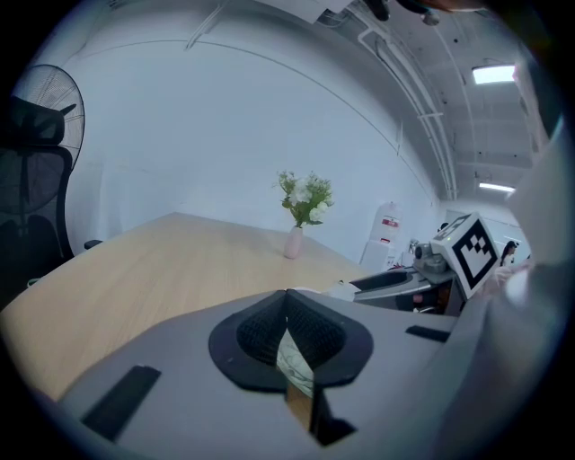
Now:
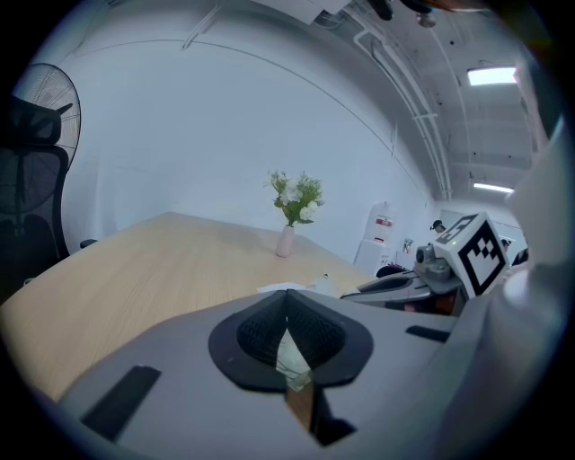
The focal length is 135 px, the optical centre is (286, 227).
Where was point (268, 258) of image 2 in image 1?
[276, 260]
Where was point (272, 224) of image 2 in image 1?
[280, 225]
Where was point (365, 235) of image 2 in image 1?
[371, 236]
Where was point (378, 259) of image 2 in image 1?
[384, 260]
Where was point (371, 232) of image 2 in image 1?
[377, 232]
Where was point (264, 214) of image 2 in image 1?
[271, 214]
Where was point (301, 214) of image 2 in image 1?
[311, 215]
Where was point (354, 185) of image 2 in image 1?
[360, 185]
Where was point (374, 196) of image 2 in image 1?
[380, 196]
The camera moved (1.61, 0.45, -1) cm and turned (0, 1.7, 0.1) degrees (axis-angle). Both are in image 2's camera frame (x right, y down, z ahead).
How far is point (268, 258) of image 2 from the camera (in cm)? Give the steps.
Match in image 1: (276, 260)
Lens distortion: small
With the camera's turn undone = (276, 260) rotated by (0, -1.7, -0.1) degrees = (272, 260)
Disparity in x = 272 − 268 = 4 px, too small to triangulate
Depth by eye ≈ 47.1 cm
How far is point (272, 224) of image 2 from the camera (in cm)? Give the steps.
Match in image 1: (280, 225)
Lens distortion: small
With the camera's turn undone = (280, 225) rotated by (0, -1.7, -0.1) degrees = (276, 225)
Disparity in x = 276 − 272 = 4 px, too small to triangulate
Depth by eye ≈ 100.4 cm
